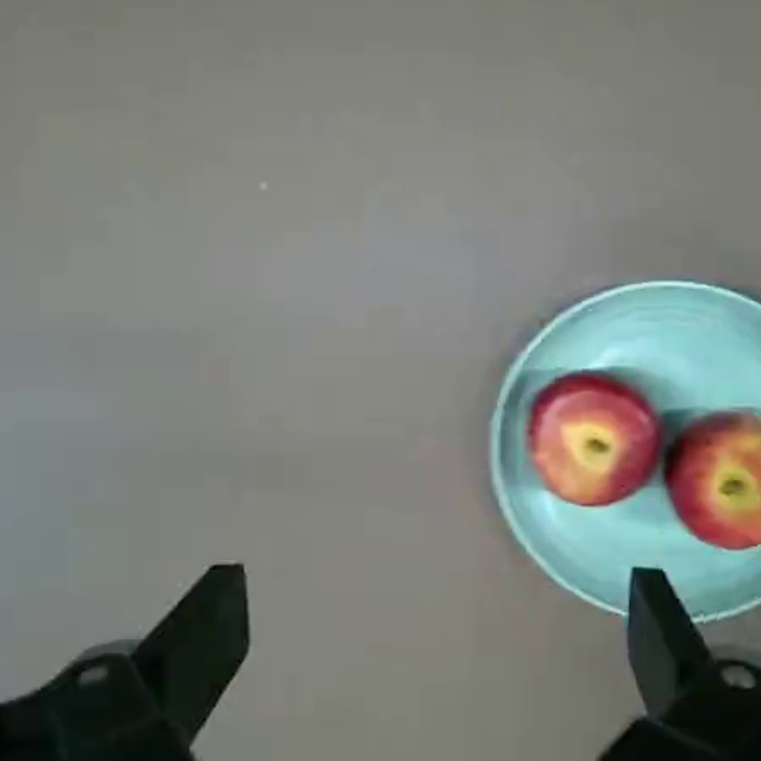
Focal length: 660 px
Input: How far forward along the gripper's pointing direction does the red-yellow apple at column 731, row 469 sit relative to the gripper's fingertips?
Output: I'd say 6.7 in.
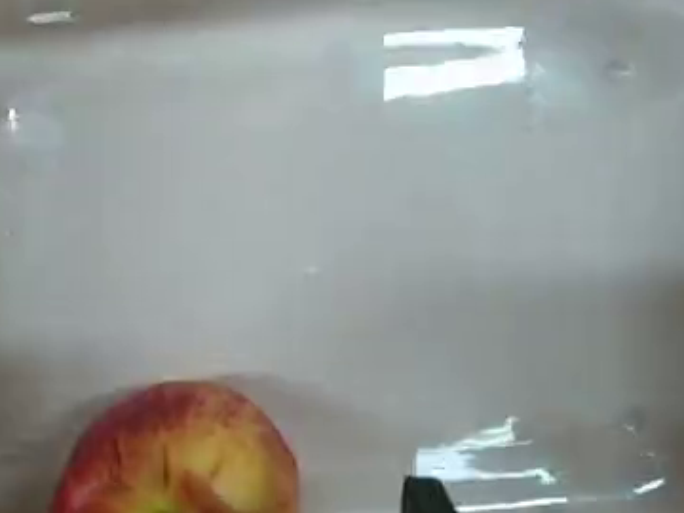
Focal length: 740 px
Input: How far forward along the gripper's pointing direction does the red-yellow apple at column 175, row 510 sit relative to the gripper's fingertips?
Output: I'd say 0.8 in.
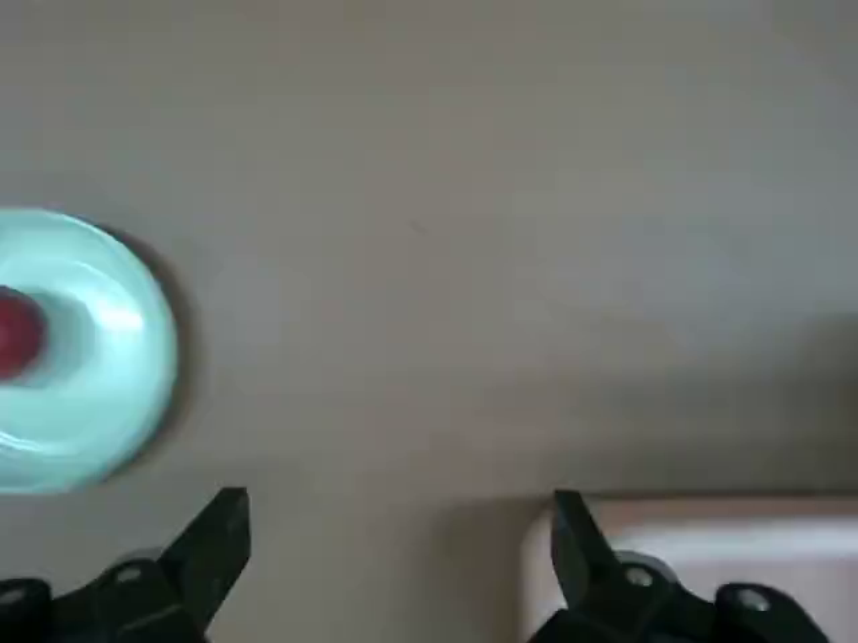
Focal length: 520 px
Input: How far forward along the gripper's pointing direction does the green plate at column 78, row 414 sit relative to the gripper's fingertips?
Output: I'd say 8.3 in.
